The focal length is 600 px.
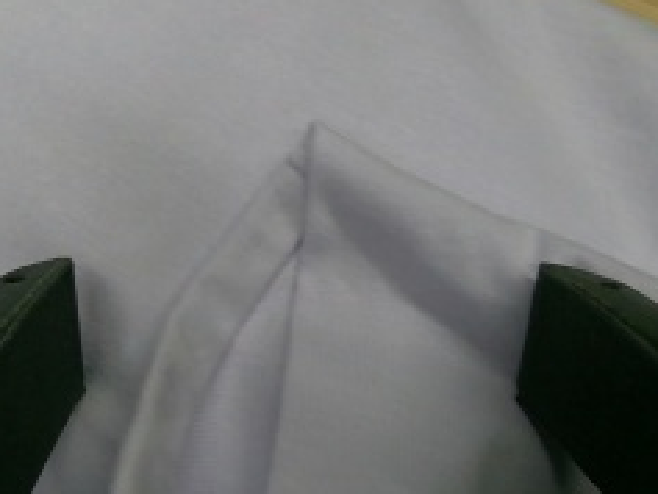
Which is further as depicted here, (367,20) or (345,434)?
(367,20)

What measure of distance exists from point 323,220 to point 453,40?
76 mm

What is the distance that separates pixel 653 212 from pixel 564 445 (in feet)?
0.255

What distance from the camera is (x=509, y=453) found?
3.94 inches

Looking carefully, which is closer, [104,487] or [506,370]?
[104,487]

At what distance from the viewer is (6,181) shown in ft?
0.389

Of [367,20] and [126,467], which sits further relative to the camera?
[367,20]

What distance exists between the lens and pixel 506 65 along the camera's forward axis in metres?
0.161

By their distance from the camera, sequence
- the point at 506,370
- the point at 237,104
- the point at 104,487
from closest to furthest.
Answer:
the point at 104,487
the point at 506,370
the point at 237,104

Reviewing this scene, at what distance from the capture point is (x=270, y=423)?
93 mm

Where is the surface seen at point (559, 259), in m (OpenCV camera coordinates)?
(0.041, 0.002, 0.116)

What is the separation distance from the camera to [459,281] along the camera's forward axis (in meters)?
0.108

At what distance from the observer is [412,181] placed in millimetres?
115

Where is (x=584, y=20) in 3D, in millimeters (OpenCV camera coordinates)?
(69, -62, 175)

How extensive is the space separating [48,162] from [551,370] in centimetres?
10.3

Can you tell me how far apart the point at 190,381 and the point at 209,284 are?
16mm

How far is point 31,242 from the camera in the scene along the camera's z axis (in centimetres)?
11.2

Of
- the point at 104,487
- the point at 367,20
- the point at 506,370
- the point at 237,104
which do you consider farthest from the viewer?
the point at 367,20

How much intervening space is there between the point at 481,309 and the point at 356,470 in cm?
3.5

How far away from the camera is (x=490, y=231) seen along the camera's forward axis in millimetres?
110

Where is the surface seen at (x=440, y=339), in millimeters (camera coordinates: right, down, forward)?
(19, 16, 107)

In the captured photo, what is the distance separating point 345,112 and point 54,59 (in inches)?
2.70

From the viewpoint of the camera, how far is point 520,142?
0.149 meters
